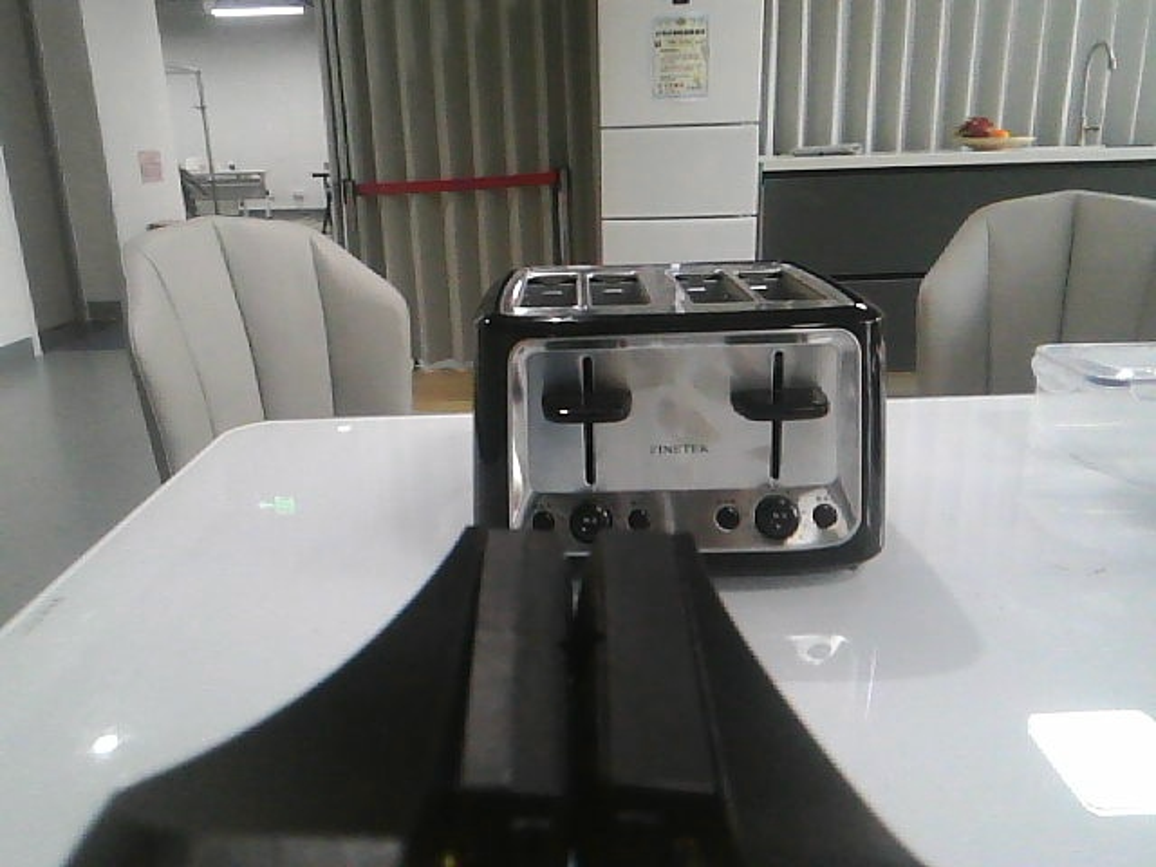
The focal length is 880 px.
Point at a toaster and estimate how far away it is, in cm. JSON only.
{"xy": [699, 401], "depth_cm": 53.7}
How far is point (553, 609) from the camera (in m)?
0.100
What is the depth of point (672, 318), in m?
0.524
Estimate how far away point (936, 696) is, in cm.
45.1
